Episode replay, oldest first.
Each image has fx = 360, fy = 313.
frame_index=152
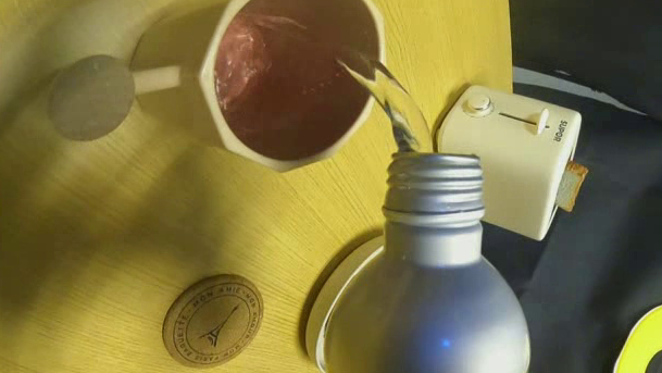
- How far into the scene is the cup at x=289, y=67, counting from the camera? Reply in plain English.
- Roughly 15.3 centimeters from the viewpoint.
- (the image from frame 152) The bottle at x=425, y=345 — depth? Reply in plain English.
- Approximately 7.4 centimeters.
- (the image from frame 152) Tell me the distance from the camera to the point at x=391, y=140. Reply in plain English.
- Estimated at 32.9 centimeters.
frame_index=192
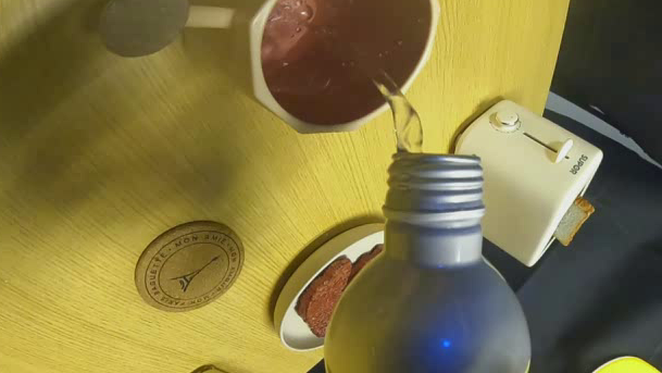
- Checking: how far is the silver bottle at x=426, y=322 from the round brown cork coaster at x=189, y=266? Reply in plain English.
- Just about 20.2 centimeters.
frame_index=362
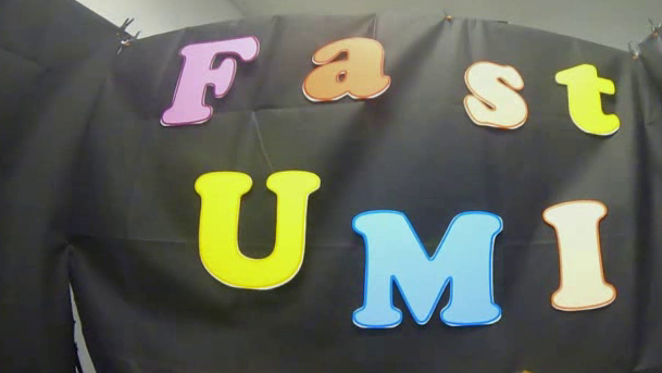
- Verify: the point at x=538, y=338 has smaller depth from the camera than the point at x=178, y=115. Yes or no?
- yes
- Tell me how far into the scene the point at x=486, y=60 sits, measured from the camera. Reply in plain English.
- 81.5 centimeters.
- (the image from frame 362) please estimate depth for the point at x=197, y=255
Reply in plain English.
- It's 75.7 centimeters away.
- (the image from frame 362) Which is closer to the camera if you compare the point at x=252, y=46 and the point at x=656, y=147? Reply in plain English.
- It's the point at x=656, y=147.
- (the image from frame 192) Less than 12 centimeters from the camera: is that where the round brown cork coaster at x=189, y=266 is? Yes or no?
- no
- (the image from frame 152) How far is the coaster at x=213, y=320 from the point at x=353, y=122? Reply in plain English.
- It's about 18.5 centimeters.
